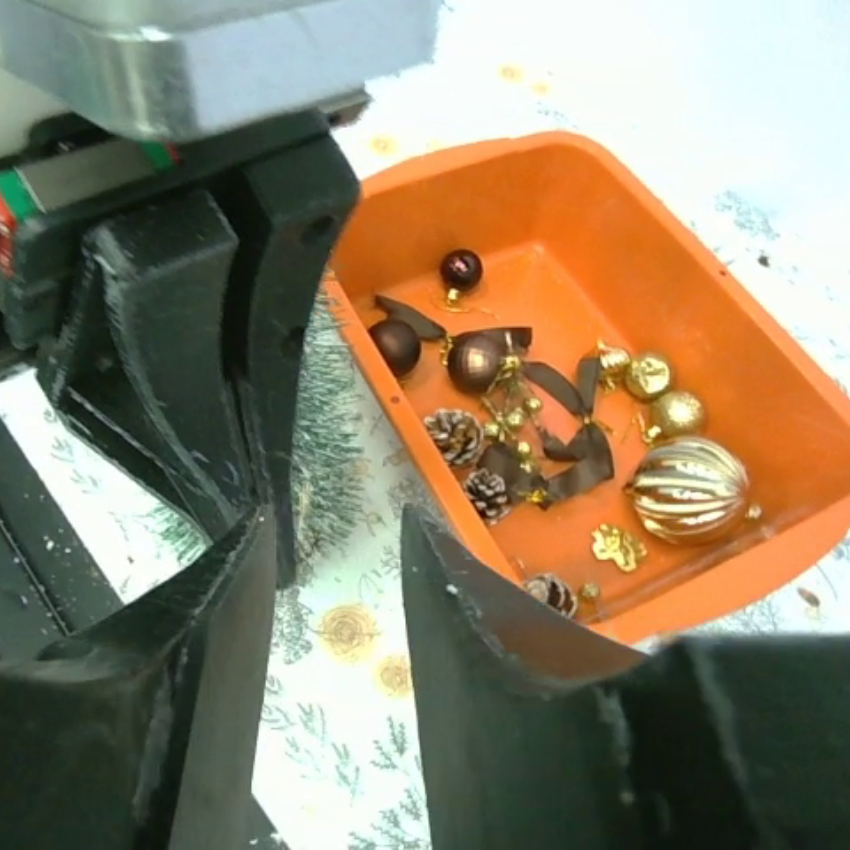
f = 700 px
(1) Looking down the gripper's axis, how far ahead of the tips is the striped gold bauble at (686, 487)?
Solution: 0.185 meters.
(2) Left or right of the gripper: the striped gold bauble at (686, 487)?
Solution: Right.
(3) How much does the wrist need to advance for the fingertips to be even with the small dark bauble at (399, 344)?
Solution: 0.319 meters.
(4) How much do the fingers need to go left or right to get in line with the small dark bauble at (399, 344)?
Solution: Right by 0.048 meters.
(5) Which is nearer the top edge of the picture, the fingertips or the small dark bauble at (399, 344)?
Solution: The small dark bauble at (399, 344).
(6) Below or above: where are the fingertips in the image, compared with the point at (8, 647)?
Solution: Above.
